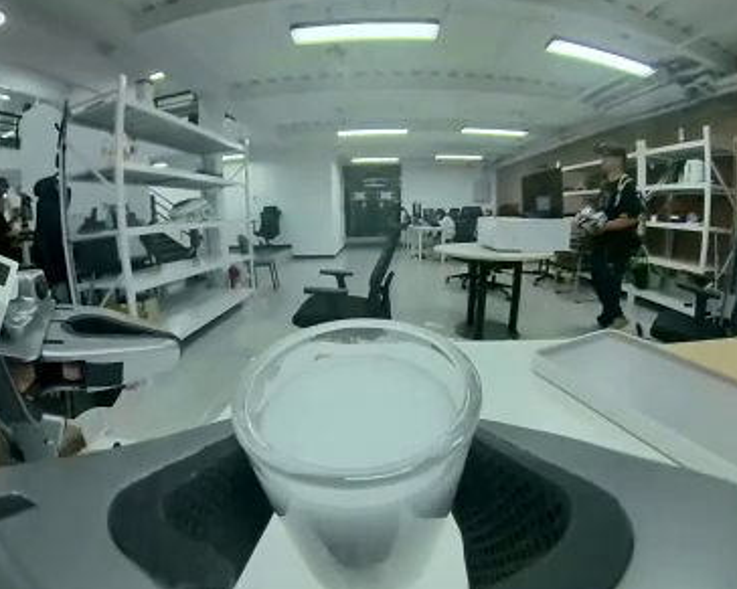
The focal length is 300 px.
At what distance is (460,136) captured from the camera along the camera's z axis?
533.5cm

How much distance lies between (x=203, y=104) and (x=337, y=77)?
5.747 ft

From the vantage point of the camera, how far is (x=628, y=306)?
3.037 metres

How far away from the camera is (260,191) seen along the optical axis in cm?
629.1

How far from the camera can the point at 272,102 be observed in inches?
159.26

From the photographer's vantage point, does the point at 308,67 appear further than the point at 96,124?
Yes

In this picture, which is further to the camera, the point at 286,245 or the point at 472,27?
the point at 286,245

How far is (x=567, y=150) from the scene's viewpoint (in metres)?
4.907

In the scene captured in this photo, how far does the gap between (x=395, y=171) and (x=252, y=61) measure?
11.801 ft

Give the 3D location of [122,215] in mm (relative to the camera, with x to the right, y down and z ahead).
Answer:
(-1496, -457, 1519)

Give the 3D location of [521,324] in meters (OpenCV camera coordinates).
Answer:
(1.462, 0.305, 2.757)

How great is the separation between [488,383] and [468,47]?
3635 millimetres

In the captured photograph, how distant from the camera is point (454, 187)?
18.940 ft

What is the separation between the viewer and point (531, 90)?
335.5 centimetres

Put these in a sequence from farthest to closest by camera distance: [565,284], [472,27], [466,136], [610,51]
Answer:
[466,136] → [565,284] → [472,27] → [610,51]

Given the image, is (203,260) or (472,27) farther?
(203,260)

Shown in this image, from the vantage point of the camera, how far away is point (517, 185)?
5.524 meters

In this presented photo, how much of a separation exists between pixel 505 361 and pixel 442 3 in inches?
108.91

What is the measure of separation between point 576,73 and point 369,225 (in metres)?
4.533

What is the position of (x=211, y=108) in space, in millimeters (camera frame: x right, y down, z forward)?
(-1975, -2307, 3172)

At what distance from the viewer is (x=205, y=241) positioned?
11.519ft

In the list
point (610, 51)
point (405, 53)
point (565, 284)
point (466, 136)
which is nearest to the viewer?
point (610, 51)

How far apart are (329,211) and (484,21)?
4.596m
